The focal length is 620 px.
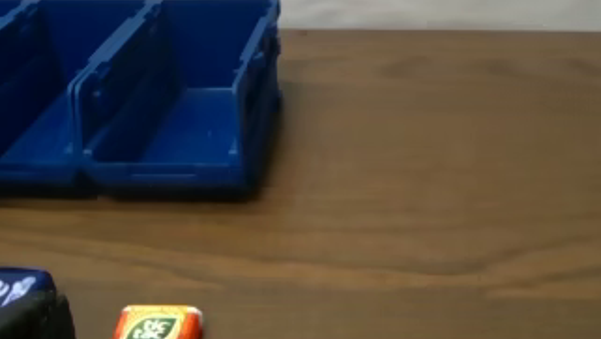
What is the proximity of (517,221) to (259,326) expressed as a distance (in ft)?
0.529

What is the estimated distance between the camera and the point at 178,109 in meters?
0.486

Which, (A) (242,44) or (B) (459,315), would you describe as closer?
(B) (459,315)

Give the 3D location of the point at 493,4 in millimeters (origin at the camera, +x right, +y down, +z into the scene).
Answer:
(183, -156, 555)

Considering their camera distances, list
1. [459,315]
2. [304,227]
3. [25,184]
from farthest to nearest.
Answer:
[25,184] → [304,227] → [459,315]

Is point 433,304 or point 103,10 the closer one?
point 433,304

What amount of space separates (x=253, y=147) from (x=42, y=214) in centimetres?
13.5

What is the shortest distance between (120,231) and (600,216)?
28.6 cm

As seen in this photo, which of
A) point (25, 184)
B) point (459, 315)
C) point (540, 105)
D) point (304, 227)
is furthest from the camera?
point (540, 105)

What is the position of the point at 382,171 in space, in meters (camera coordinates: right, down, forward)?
(0.056, 0.001, 0.409)

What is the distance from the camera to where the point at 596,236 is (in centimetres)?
34.2

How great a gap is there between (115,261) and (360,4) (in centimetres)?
33.9

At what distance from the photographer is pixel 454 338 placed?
296 millimetres

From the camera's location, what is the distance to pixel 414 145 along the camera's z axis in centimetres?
43.1

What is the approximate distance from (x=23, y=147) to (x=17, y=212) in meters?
0.074

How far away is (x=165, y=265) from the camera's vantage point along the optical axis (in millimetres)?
354

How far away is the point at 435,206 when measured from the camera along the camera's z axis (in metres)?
0.374

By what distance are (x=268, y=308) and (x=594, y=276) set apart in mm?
172

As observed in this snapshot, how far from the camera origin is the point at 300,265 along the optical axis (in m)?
0.345

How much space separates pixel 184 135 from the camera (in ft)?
1.497

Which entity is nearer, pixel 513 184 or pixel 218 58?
pixel 513 184

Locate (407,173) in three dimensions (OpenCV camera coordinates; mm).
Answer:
(72, 2, 405)

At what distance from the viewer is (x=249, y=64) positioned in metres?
0.378
